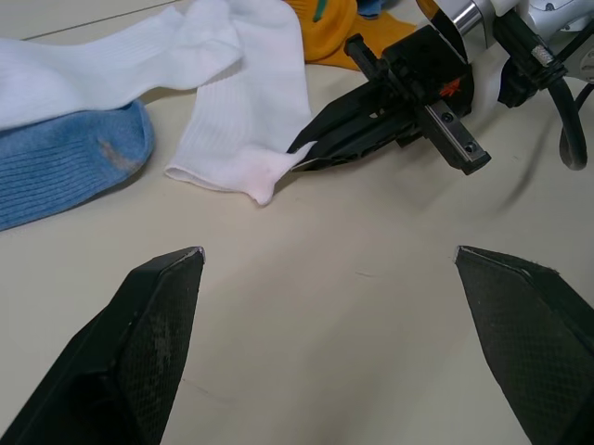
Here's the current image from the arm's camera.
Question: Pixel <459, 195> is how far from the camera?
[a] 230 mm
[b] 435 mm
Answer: a

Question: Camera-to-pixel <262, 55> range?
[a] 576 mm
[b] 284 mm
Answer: b

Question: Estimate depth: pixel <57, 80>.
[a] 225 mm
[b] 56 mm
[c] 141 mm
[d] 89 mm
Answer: a

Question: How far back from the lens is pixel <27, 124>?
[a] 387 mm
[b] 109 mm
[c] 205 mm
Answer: c

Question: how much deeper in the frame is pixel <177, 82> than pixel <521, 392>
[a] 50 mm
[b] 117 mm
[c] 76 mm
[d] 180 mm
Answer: d

